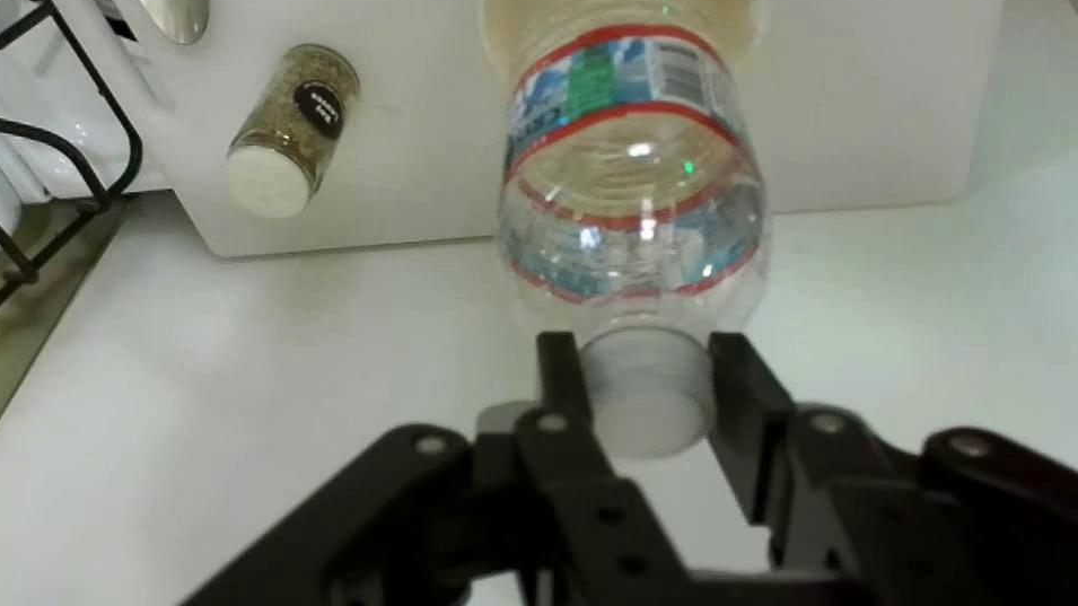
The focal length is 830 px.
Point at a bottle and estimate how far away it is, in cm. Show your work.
Pixel: (634, 176)
Endpoints: (502, 179), (759, 169)
Apparent span = √((759 - 502)² + (179 - 169)²) = 257 px
Real span ≈ 5.9 cm
Distance = focal length × real span / apparent span = 830 × 5.9 / 257 = 19.1 cm
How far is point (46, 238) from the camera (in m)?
0.558
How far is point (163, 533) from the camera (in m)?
0.410
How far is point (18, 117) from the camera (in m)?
0.503
